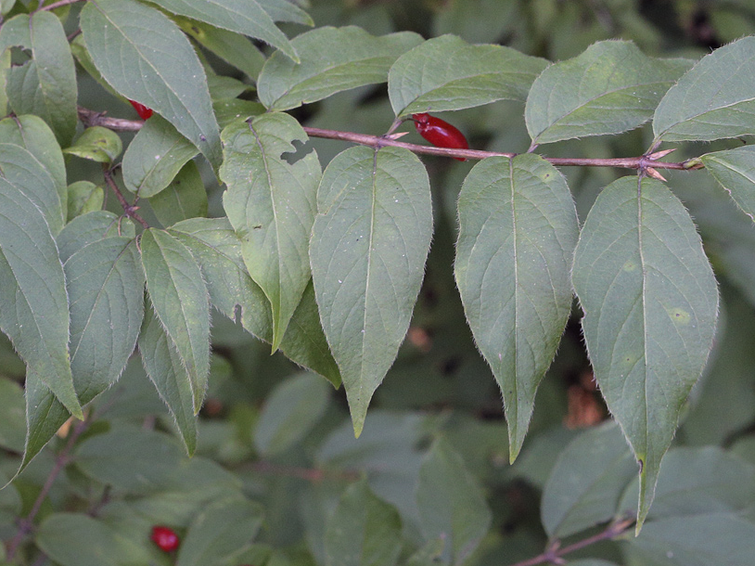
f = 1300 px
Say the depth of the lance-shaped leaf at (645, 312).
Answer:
26.8 cm
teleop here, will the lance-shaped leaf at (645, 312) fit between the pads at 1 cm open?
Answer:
nope
